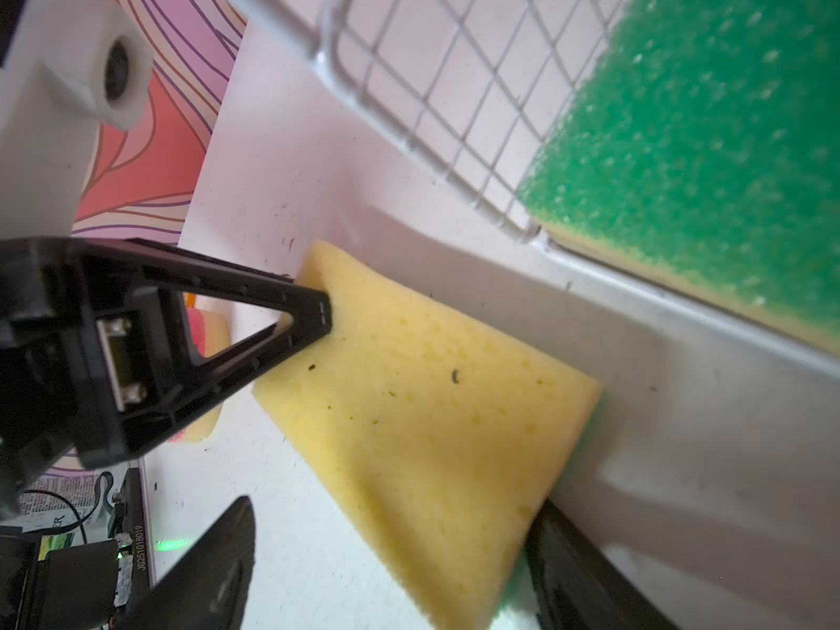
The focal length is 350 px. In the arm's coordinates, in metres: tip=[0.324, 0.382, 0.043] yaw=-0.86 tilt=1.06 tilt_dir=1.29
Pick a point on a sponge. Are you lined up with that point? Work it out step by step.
Sponge: pixel (419, 408)
Spot straight below the gripper: (428, 508)
Error right in the picture ≈ -0.002 m
Error up in the picture ≈ 0.027 m
Picture right, in the arm's axes = (cos(yaw), sin(yaw)) = (cos(-0.86), sin(-0.86)) = (0.652, -0.758)
Picture up, in the arm's axes = (-sin(yaw), cos(yaw)) = (0.758, 0.652)
Move = error right × picture right + error up × picture up = -0.002 × (0.652, -0.758) + 0.027 × (0.758, 0.652) = (0.019, 0.019) m
Goal = tip + move = (0.324, 0.382) + (0.019, 0.019) = (0.343, 0.401) m
Length of the move = √(0.019² + 0.019²) = 0.027 m
Lined up (within 0.02 m)? 0.027 ≥ 0.02, so no
